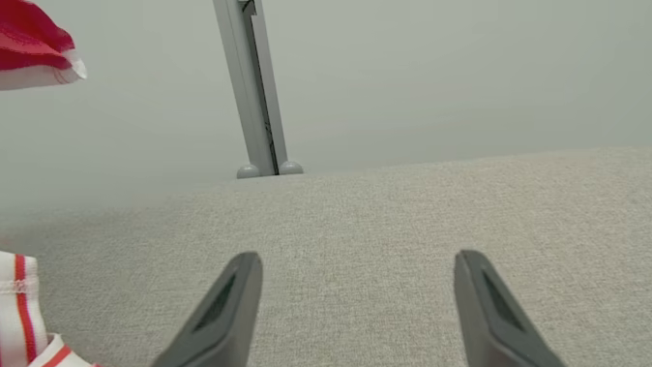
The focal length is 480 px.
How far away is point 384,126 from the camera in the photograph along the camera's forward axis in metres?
0.76

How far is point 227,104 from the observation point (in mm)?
749

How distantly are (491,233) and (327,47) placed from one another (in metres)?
0.46

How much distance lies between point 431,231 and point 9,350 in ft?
0.81

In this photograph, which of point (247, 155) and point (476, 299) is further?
point (247, 155)

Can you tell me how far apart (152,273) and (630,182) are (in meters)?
0.37

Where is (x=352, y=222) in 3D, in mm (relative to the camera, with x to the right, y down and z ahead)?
(20, 30, 357)

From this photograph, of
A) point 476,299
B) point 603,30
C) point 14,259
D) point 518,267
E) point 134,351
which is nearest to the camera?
point 476,299

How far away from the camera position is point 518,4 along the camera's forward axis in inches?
26.39

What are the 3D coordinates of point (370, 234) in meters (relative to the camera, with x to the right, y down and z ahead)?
(0.031, 0.037, 0.335)

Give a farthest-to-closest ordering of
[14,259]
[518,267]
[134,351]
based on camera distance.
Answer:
1. [518,267]
2. [134,351]
3. [14,259]

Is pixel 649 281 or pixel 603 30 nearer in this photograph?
pixel 649 281

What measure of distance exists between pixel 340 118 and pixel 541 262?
1.657ft

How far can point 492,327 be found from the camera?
82 mm

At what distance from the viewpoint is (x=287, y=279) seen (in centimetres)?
29.6

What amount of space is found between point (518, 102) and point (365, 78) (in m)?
0.24

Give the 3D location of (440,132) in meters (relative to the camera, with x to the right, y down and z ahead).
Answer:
(0.184, -0.080, 0.765)

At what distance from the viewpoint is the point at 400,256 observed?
30.8cm

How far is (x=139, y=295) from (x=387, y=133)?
539 millimetres

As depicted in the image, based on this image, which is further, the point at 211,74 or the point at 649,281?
the point at 211,74

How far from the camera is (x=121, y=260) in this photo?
336mm

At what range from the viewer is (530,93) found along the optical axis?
2.400ft

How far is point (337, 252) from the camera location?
1.045 ft
